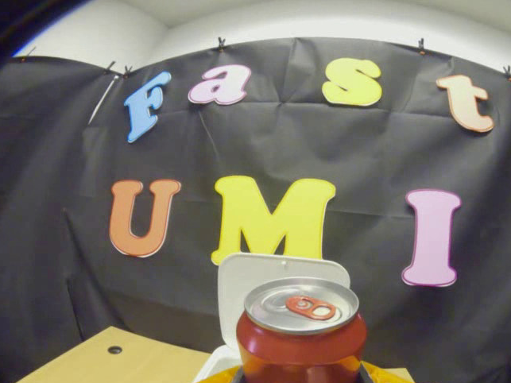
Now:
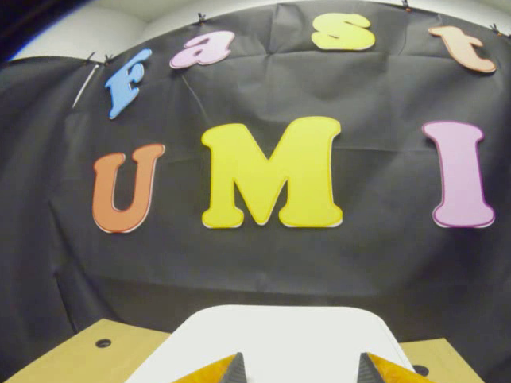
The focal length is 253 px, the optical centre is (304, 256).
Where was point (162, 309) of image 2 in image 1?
[168, 325]
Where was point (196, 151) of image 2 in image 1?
[209, 195]
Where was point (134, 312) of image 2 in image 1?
[143, 325]
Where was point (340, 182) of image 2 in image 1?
[329, 240]
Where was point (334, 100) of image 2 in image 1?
[334, 161]
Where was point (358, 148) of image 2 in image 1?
[348, 211]
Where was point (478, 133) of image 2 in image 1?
[457, 201]
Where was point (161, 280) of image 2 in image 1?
[171, 302]
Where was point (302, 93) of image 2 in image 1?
[306, 150]
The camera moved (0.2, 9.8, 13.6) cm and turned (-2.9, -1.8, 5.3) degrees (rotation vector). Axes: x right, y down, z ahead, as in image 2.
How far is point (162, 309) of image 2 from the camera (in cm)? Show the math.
Same point in image 1: (168, 325)
Lens distortion: too large to triangulate
Estimated depth ≈ 65.7 cm
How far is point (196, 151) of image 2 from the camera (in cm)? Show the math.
Same point in image 1: (209, 195)
Lens distortion: too large to triangulate
Estimated depth ≈ 57.0 cm
